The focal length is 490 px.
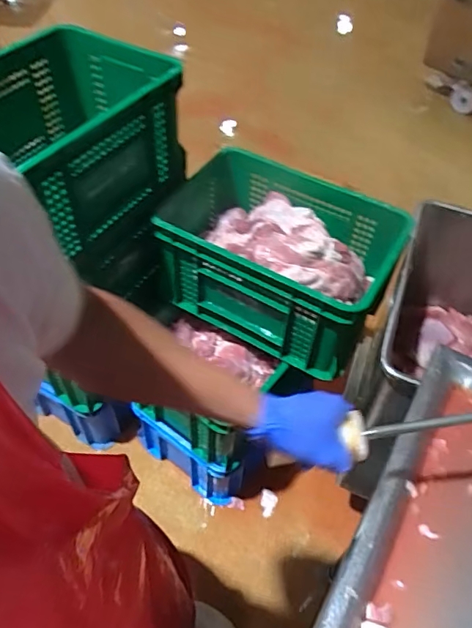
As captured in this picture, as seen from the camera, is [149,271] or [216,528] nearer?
[149,271]

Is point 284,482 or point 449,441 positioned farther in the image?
point 284,482

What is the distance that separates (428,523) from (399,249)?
1.891 feet

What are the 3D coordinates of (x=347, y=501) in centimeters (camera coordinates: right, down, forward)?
(31.7, 53.7, 141.0)

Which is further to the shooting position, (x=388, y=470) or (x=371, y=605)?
(x=388, y=470)

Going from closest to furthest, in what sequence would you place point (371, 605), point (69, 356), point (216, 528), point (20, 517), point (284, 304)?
point (20, 517)
point (69, 356)
point (371, 605)
point (284, 304)
point (216, 528)

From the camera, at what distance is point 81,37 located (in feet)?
3.64

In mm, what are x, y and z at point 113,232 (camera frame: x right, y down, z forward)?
(-267, -179, 1078)

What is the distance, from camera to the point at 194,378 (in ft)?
1.55

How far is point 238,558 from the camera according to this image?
1.34 metres

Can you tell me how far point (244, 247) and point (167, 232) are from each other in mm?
198

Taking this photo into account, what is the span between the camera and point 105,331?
444 millimetres

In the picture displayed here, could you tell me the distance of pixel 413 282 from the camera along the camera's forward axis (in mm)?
1518

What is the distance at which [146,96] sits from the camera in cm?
93.0

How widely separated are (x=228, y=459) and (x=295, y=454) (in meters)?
0.77

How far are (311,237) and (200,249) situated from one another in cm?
27.0

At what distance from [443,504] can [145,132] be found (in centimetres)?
85.5

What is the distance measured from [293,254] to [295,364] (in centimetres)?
25.4

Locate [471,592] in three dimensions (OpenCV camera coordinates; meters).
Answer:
(0.278, 0.329, 0.582)

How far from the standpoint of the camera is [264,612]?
1.26m

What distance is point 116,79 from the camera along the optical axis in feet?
3.71

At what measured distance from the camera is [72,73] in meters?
1.18

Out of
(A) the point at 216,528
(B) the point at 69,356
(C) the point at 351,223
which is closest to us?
(B) the point at 69,356
